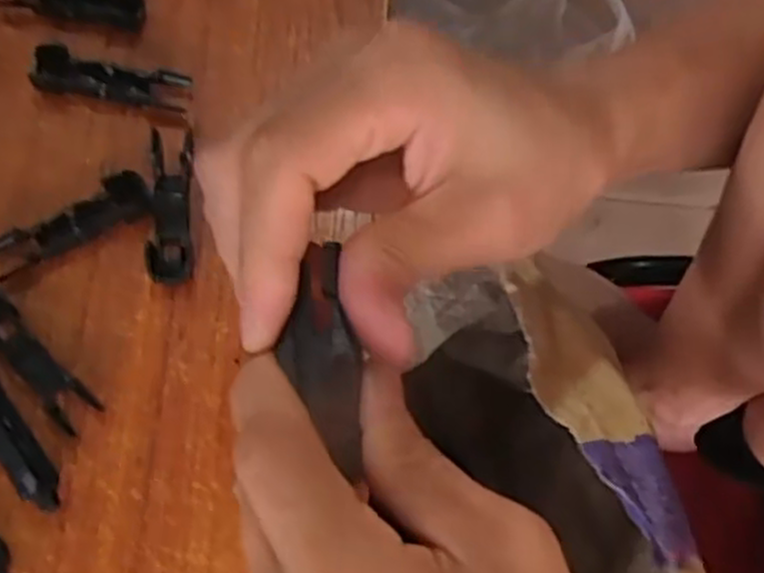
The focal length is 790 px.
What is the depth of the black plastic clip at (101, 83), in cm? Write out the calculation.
Edges: (34, 55), (190, 90)
True size ≈ 5.7 cm
Apparent size = √((190 − 34)² + (90 − 55)²) = 160 px
Depth = focal length × true size ÷ apparent size = 790 × 5.7 ÷ 160 = 28.1 cm
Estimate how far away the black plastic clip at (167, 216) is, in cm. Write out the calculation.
Edges: (156, 129), (156, 282)
True size ≈ 5.2 cm
Apparent size = 282 − 129 = 153 px
Depth = focal length × true size ÷ apparent size = 790 × 5.2 ÷ 153 = 26.8 cm
